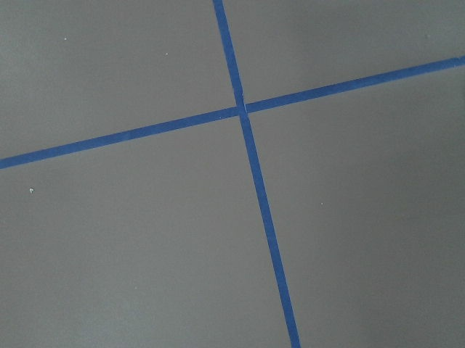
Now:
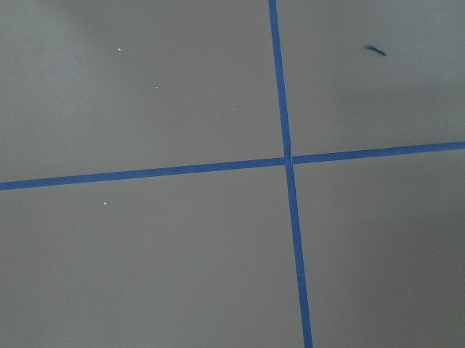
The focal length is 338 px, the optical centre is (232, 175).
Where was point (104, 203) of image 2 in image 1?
[30, 190]
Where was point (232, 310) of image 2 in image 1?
[199, 289]
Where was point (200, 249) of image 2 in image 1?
[152, 228]
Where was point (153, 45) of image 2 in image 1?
out of view
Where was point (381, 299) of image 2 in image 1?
[363, 252]
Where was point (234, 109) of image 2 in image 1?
[167, 53]
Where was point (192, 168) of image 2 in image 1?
[127, 134]
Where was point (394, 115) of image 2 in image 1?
[363, 37]
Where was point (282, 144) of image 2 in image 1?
[233, 90]
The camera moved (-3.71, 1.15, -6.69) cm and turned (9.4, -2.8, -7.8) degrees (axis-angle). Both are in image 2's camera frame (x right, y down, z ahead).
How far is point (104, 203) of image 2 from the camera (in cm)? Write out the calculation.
Match in image 1: (30, 190)
Lens distortion: small
Without the rotation = (30, 190) rotated by (-9.4, 2.8, 7.8) degrees = (45, 219)
Disparity in x = 45 − 104 = -59 px
Pixels from centre = 45 − 232 = -187 px
Depth = (focal length × move right − pixels from centre × move ahead) ÷ disparity = (338 × (-3.71) − (-187) × (-6.69)) ÷ (-59) = (-1253.98 − 1251.03) ÷ (-59) = -2505.01 ÷ (-59) = 42.5 cm
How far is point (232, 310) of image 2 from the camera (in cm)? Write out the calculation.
Match in image 1: (199, 289)
Lens distortion: small
Without the rotation = (199, 289) rotated by (-9.4, 2.8, 7.8) degrees = (194, 349)
Disparity in y = 349 − 310 = 39 px
Pixels from centre = 349 − 175 = 174 px
Depth = (focal length × move down − pixels from centre × move ahead) ÷ disparity = (338 × 1.15 − 174 × (-6.69)) ÷ 39 = (388.7 − (-1164.06)) ÷ 39 = 1552.76 ÷ 39 = 39.8 cm
